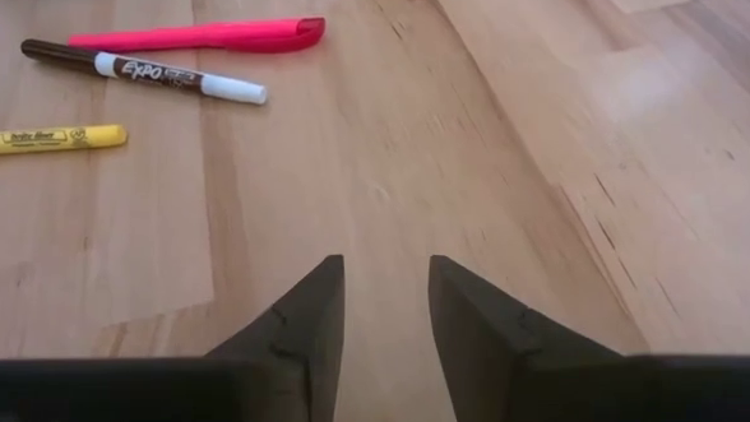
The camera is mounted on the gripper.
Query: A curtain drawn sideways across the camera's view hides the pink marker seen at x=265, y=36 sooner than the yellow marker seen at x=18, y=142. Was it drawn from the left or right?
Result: Right
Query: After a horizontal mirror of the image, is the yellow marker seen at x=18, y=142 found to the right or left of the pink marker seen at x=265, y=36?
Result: Right
